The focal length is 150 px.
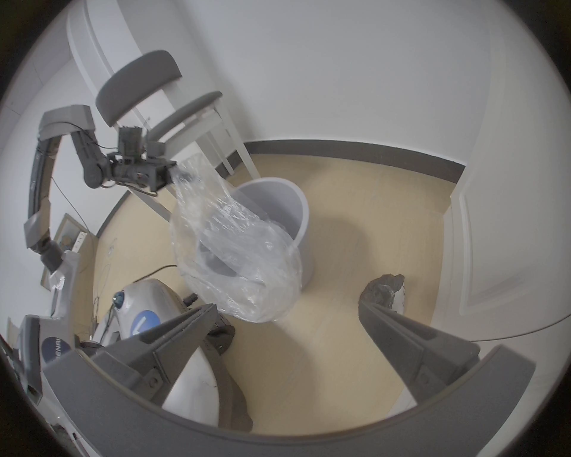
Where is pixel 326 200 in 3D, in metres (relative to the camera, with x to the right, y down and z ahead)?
(0.152, -0.108, 0.559)

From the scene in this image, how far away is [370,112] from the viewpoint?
434mm

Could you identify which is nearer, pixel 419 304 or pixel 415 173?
pixel 419 304

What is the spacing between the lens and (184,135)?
0.341 m

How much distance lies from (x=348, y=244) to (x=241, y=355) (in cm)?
44.8

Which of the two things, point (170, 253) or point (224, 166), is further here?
point (224, 166)

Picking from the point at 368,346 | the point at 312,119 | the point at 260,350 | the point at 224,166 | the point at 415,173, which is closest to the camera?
the point at 368,346

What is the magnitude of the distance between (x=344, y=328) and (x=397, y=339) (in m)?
0.343

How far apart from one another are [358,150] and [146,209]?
68.71 inches

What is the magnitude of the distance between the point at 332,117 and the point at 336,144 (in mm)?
123

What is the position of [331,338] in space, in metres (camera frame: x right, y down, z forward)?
(0.109, 0.263, 0.315)

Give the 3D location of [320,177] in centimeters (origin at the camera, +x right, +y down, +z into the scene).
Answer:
(14.8, -22.5, 64.0)

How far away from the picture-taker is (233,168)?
2.999 ft

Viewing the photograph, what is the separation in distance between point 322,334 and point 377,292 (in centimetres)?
19.7

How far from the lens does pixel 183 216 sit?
24.5 cm

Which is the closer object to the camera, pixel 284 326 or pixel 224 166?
pixel 284 326

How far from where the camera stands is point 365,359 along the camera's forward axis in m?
0.264

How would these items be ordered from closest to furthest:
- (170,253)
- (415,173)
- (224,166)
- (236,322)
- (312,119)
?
(236,322)
(415,173)
(312,119)
(170,253)
(224,166)

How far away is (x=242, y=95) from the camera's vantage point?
24.28 inches

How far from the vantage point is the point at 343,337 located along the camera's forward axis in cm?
30.8

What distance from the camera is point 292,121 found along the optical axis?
2.100ft

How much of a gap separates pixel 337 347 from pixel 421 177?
0.671 meters

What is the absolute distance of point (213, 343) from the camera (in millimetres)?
298
